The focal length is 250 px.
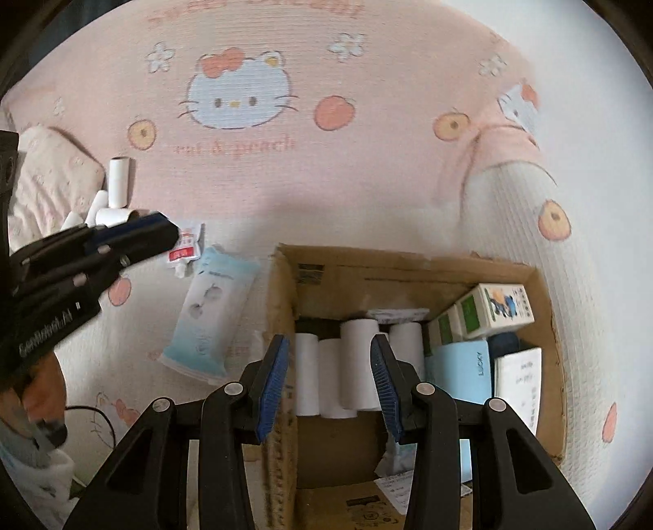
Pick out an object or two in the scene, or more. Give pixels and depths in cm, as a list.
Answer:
- cardboard box (408, 277): 21.2 cm

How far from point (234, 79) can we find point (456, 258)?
39.8 cm

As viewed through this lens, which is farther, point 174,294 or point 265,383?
point 174,294

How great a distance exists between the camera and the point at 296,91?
12.48 inches

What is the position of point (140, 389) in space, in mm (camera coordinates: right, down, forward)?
(-269, 165, 256)

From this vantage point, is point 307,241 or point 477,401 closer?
point 477,401

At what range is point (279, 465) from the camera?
11.7cm

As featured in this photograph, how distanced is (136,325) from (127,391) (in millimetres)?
105

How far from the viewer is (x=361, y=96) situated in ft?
1.074

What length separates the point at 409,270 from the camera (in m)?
0.204

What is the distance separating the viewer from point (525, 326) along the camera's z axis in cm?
22.0

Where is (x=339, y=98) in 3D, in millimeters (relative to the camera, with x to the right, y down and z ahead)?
(18, -284, 330)

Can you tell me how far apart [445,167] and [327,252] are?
1.144 feet

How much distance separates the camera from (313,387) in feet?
0.872

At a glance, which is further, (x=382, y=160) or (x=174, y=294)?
(x=382, y=160)

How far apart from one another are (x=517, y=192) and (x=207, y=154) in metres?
0.488

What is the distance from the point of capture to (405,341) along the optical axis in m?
0.287

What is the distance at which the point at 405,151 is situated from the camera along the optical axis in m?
0.390
